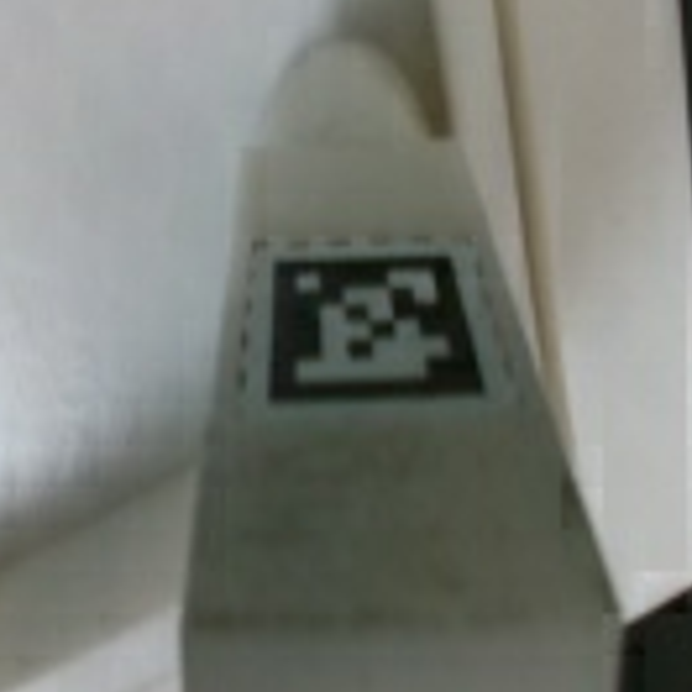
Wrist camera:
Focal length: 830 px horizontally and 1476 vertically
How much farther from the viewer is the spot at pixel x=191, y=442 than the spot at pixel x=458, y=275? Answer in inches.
approximately 2.7 in
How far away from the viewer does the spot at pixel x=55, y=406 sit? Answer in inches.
approximately 5.9 in
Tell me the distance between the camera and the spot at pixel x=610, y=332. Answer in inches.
approximately 4.8 in
